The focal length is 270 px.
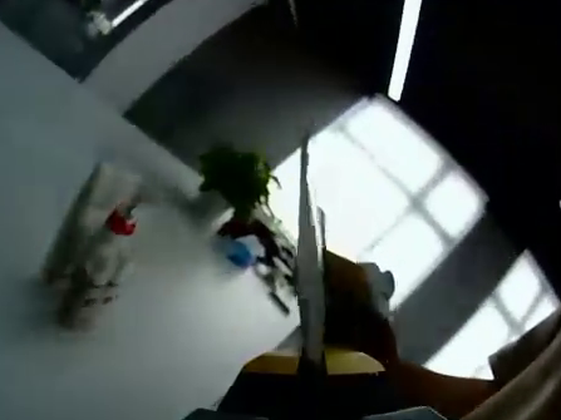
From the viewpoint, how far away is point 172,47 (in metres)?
2.241

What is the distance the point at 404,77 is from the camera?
1.959 metres

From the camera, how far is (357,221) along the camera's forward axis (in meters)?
2.340

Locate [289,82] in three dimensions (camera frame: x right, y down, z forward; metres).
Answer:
(0.076, -1.441, 2.751)

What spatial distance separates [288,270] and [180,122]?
235.9 cm

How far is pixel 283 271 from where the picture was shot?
1290 mm

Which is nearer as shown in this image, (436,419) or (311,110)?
(436,419)

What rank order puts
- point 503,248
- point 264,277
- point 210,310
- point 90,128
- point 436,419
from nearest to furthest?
point 436,419
point 210,310
point 90,128
point 264,277
point 503,248

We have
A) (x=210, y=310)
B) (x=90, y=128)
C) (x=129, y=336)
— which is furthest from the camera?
(x=90, y=128)

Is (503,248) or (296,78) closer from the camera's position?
(503,248)

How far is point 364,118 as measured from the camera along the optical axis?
8.392 feet

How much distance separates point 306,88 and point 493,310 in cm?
302.1

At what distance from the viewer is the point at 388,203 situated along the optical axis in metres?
2.321

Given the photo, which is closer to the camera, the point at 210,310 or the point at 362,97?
the point at 210,310

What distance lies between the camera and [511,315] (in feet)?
5.722

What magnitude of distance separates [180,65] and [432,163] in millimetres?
3189

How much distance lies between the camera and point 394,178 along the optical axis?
7.756ft

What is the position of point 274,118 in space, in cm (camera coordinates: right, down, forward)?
(-7.5, -96.2, 268.6)

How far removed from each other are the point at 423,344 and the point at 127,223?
248.6 cm

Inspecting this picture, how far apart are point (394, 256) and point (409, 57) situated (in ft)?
5.729

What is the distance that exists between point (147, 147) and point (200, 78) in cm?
226.4

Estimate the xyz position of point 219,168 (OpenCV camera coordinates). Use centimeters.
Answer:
(-24.5, -16.6, 103.4)

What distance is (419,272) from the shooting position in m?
2.103
